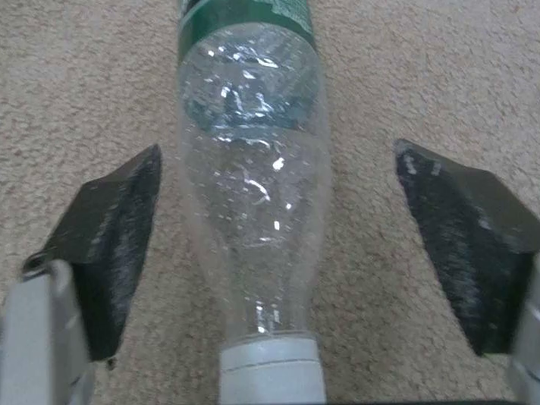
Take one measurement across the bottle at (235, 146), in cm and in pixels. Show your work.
Actual span: about 5.1 cm
Edge pixels: (180, 150), (328, 140)
Span in the image = sqrt((328 - 180)^2 + (150 - 140)^2) = 148 px
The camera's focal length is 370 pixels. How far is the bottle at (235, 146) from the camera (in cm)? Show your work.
Depth = focal length * actual span / span in the image = 370 * 5.1 / 148 = 12.7 cm
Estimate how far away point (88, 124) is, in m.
0.176
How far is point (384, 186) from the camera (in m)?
0.169
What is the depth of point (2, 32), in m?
0.197
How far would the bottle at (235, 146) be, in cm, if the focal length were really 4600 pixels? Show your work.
Depth = focal length * actual span / span in the image = 4600 * 5.1 / 148 = 158.5 cm
